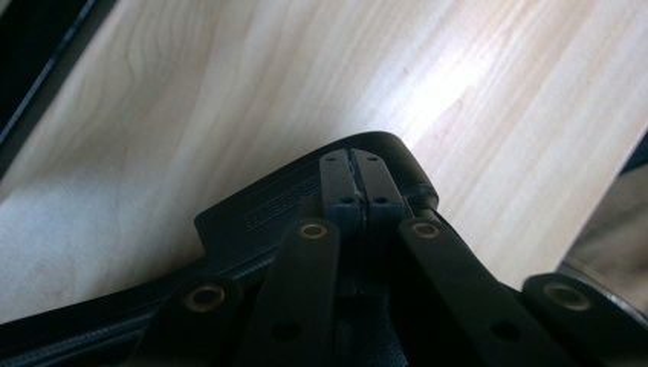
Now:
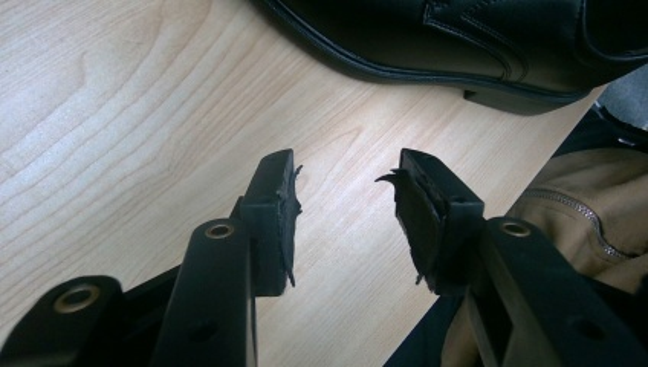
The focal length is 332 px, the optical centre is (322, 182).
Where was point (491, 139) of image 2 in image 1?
[487, 248]
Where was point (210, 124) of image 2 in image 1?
hidden
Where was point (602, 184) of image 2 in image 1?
[644, 259]
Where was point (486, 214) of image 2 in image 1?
hidden
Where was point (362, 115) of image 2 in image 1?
hidden
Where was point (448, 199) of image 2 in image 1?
on the gripper
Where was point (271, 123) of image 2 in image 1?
hidden
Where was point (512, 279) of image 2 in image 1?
on the gripper
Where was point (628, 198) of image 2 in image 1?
out of view
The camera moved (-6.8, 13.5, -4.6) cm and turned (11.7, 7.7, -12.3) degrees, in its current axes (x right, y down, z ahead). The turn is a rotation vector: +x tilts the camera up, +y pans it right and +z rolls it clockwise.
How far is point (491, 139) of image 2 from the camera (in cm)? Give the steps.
Same point in image 1: (487, 248)
Lens distortion: small
With the camera's turn undone = (487, 248) rotated by (-11.7, -7.7, 12.3) degrees = (419, 347)
Shift in y = 347 − 139 = 208 px
Pixels from centre = 347 − 182 = 165 px
Depth = (focal length × move down − pixels from centre × move ahead) ÷ shift = (332 × 13.5 − 165 × (-4.6)) ÷ 208 = (4482 − (-759)) ÷ 208 = 5241 ÷ 208 = 25.2 cm
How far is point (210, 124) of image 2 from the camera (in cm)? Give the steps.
Same point in image 1: hidden, so can't triangulate
Estimated depth ≈ 19.4 cm
